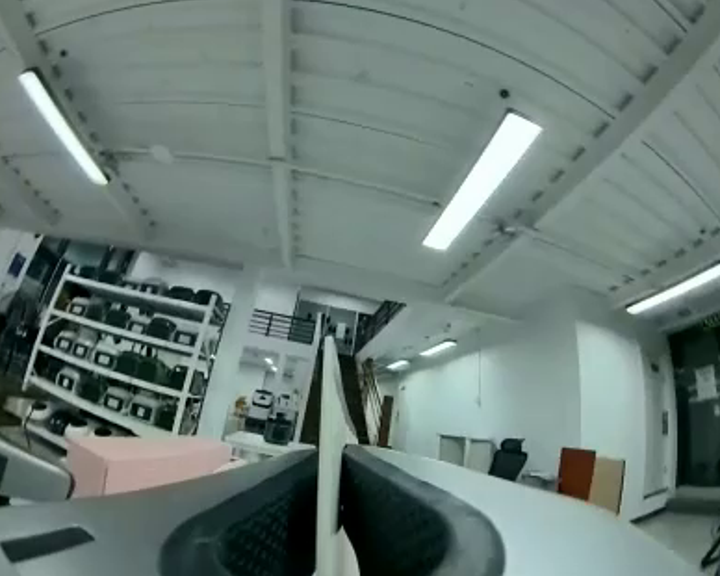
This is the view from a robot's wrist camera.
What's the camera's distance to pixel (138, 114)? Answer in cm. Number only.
167.6
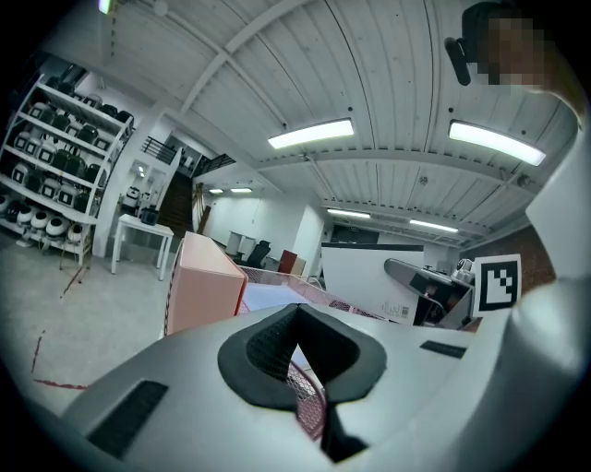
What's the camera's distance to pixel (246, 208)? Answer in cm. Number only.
474.4
